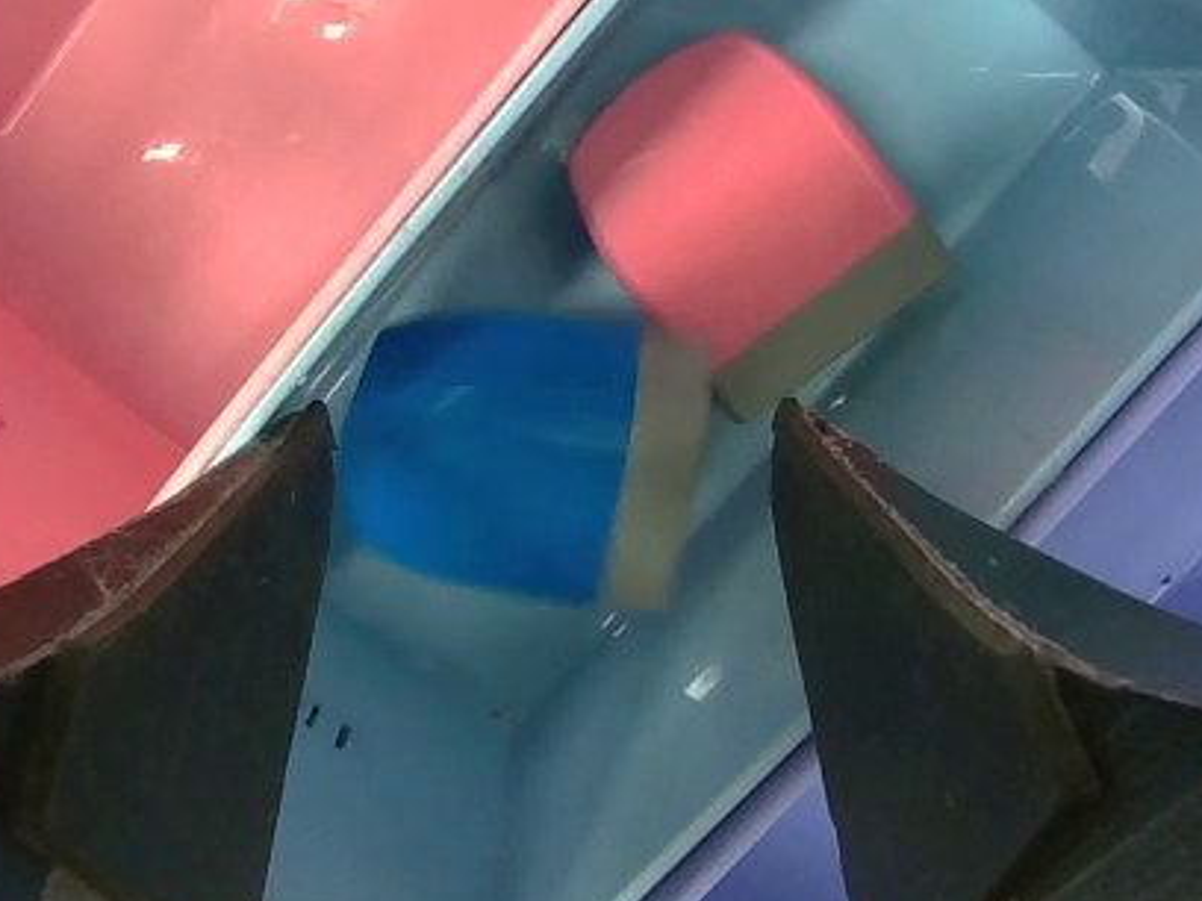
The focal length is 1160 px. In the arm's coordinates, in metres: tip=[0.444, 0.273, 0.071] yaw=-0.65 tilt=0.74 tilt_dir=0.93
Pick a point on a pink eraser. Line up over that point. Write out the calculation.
Pink eraser: at (740, 207)
Where the gripper would land: (550, 417)
Offset right in the image ≈ 0.029 m
Offset up in the image ≈ 0.028 m
Image right, in the arm's axes = (cos(yaw), sin(yaw)) = (cos(-0.65), sin(-0.65)) = (0.796, -0.605)
Image up, in the arm's axes = (-sin(yaw), cos(yaw)) = (0.605, 0.796)
Move = offset right · image right + offset up · image up = 0.029 · (0.796, -0.605) + 0.028 · (0.605, 0.796) = (0.040, 0.005) m
New position = tip + move = (0.444, 0.273) + (0.040, 0.005) = (0.484, 0.278) m
Distance to move = √(0.040² + 0.005²) = 0.040 m
Already lined up (within 0.02 m)? 0.040 ≥ 0.02, so no
